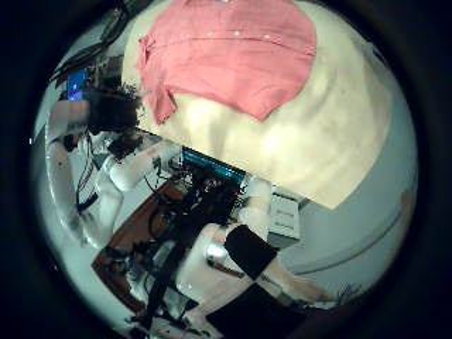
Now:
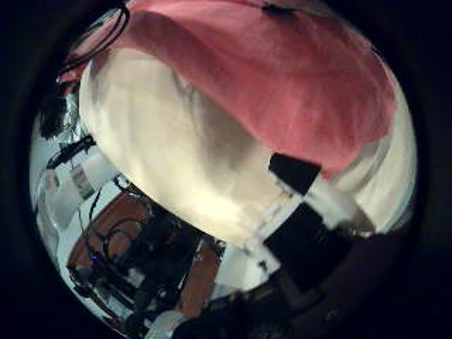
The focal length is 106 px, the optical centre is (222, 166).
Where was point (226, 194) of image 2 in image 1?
[242, 135]
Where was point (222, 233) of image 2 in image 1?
[243, 162]
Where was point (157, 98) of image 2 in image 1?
[217, 107]
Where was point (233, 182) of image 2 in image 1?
[243, 129]
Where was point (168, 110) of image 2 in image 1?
[221, 111]
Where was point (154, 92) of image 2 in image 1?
[216, 106]
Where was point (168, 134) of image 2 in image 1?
[221, 118]
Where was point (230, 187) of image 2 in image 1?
[243, 131]
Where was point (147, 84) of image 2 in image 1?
[212, 103]
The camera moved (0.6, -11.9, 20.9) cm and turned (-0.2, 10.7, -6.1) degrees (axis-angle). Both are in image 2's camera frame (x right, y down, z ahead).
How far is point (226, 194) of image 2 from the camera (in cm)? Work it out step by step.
Match in image 1: (242, 135)
Lens distortion: small
Corrected for the turn = (242, 135) rotated by (0.2, -10.7, 6.1) degrees = (225, 136)
Parallax in y = 136 − 194 = -58 px
Pixels from centre = 136 − 166 = -30 px
Depth = (focal length × move down − pixels from centre × move ahead) / parallax = (106 × (-11.9) − (-30) × 20.9) / (-58) = (-1261.4 − (-627)) / (-58) = -634.4 / (-58) = 10.9 cm
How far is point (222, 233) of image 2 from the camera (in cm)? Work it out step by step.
Match in image 1: (243, 162)
Lens distortion: too large to triangulate
Depth ≈ 15.3 cm
